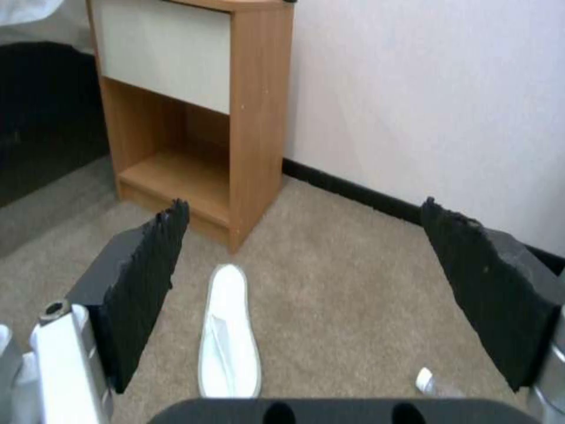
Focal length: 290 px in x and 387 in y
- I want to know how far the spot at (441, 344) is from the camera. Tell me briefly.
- The spot at (441, 344) is at a depth of 61.0 centimetres.
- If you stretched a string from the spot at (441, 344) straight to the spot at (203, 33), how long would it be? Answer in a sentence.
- From the spot at (441, 344) to the spot at (203, 33) it is 68.0 centimetres.
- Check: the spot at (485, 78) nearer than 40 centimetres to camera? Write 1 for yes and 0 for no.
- 0
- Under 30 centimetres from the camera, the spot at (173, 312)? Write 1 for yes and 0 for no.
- 0
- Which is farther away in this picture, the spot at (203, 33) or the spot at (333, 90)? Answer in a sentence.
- Seen from the camera, of the spot at (203, 33) and the spot at (333, 90) the further one is the spot at (333, 90).
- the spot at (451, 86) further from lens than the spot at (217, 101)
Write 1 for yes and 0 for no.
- 1
